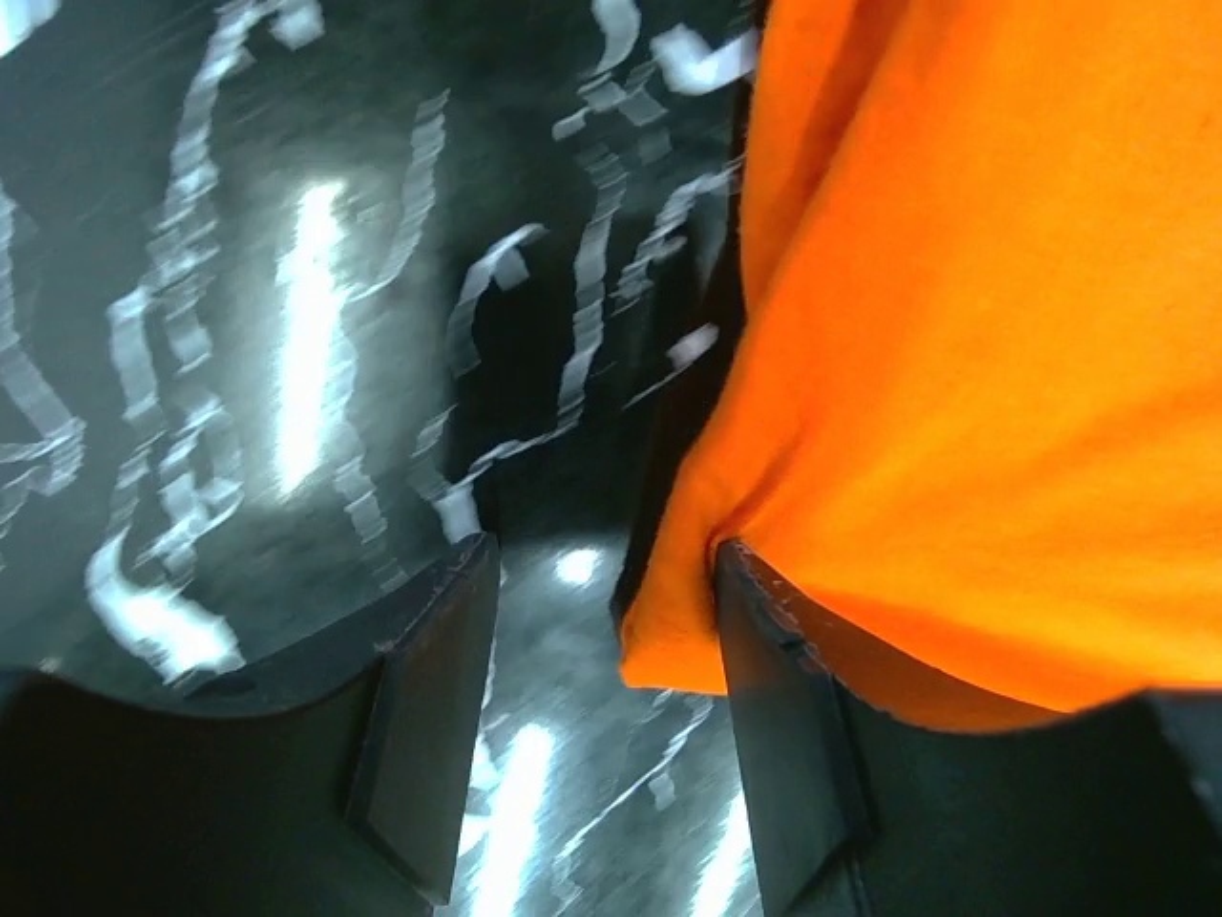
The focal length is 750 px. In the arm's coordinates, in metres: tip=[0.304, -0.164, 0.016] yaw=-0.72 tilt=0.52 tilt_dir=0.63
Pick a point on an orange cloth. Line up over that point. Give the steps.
Orange cloth: pixel (961, 438)
Going straight down, the gripper lands at: (600, 544)
Error right in the picture ≈ 0.074 m
Error up in the picture ≈ 0.024 m
Picture right, in the arm's axes = (cos(yaw), sin(yaw)) = (cos(-0.72), sin(-0.72)) = (0.752, -0.659)
Picture up, in the arm's axes = (-sin(yaw), cos(yaw)) = (0.659, 0.752)
Move = error right × picture right + error up × picture up = 0.074 × (0.752, -0.659) + 0.024 × (0.659, 0.752) = (0.071, -0.031) m
New position = tip + move = (0.304, -0.164) + (0.071, -0.031) = (0.375, -0.195) m
Distance to move = √(0.071² + (-0.031)²) = 0.077 m
Lined up to begin with (within 0.02 m)? 0.077 ≥ 0.02, so no
